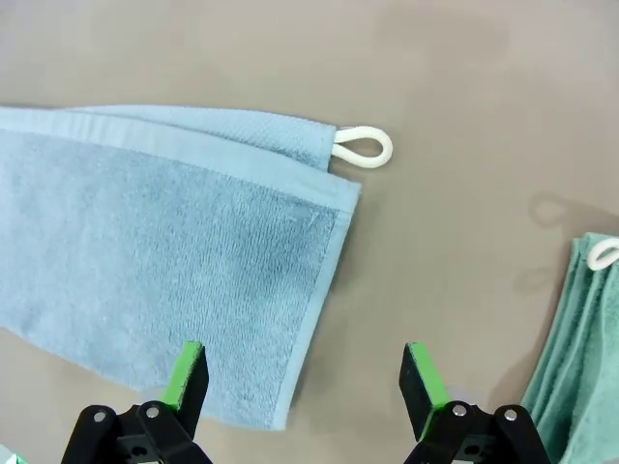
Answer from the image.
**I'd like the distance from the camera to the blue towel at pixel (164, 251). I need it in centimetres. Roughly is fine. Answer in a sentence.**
It's about 20 centimeters away.

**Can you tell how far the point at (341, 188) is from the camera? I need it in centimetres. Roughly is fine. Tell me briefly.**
Looks like 18 centimeters.

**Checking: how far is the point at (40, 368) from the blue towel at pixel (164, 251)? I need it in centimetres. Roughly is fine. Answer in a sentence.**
I get 19 centimeters.

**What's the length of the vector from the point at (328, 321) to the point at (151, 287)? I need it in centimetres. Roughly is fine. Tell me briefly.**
Looks like 11 centimeters.

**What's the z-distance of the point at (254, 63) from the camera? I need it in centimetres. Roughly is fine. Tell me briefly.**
About 18 centimeters from the camera.

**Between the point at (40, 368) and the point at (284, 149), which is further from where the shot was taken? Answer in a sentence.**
That's the point at (40, 368).

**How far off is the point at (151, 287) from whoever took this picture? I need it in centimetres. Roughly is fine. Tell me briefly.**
About 20 centimeters from the camera.

